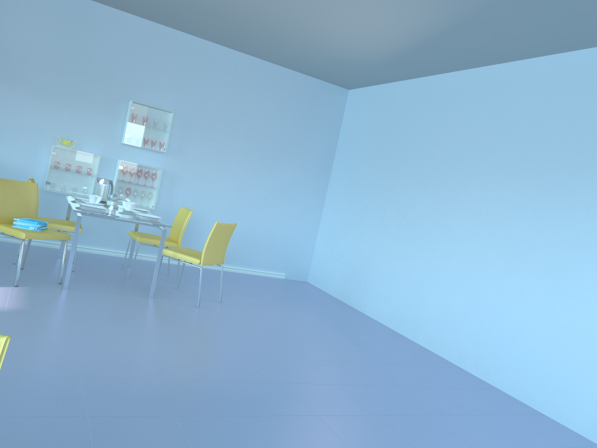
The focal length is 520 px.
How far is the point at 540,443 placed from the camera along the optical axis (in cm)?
279

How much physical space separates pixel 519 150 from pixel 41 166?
4395 millimetres

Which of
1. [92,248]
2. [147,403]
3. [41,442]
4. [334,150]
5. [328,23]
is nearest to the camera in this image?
[41,442]

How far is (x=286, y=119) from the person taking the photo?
245 inches

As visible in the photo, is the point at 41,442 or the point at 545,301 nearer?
the point at 41,442

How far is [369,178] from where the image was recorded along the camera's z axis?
5725 mm

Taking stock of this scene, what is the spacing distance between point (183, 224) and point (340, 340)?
1.83 meters

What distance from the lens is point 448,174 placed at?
14.9ft

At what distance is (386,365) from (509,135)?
203 cm

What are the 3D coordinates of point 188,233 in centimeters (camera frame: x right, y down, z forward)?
(-125, 11, 588)

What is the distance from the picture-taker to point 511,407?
330cm

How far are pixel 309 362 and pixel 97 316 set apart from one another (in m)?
1.40

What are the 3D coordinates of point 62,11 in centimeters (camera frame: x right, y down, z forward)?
(-229, -206, 502)

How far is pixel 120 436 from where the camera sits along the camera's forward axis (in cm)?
194

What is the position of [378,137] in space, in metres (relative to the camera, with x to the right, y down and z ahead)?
(0.88, -0.96, 5.72)

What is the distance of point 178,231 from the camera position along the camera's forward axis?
4919 mm

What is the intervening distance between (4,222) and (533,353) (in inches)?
153

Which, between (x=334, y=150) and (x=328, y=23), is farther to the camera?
(x=334, y=150)

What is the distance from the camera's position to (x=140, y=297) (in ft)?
13.3

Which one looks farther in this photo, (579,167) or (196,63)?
(196,63)

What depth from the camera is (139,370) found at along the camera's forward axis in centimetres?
260

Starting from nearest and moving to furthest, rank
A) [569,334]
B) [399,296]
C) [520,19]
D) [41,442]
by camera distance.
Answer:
[41,442] → [569,334] → [520,19] → [399,296]

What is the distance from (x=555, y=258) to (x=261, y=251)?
360 cm
